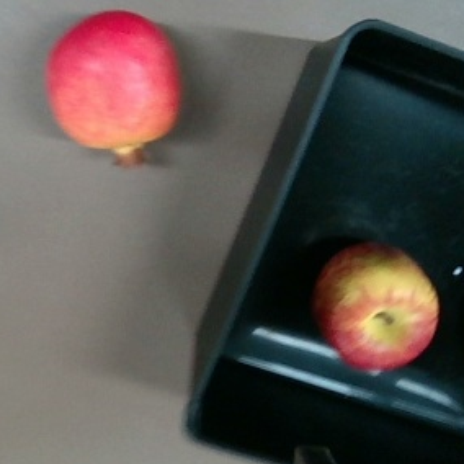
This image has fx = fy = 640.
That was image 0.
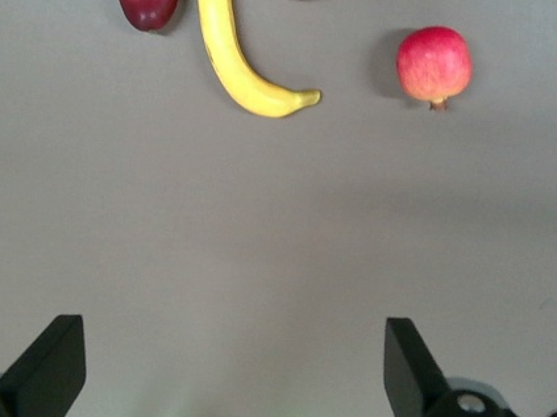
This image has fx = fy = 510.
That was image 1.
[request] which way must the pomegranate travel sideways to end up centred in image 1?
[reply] left
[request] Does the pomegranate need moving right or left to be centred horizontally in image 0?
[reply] right
